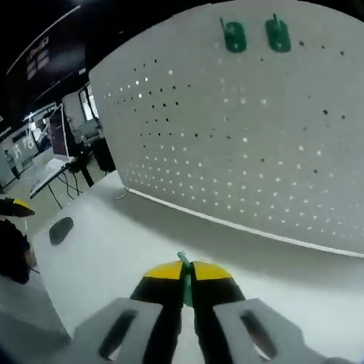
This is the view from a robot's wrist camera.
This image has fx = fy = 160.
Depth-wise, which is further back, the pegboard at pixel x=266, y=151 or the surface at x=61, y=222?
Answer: surface at x=61, y=222
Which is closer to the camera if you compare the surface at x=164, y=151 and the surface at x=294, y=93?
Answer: surface at x=294, y=93
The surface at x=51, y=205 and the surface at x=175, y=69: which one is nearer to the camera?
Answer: surface at x=175, y=69
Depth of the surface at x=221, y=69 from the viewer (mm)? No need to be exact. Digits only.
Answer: 158
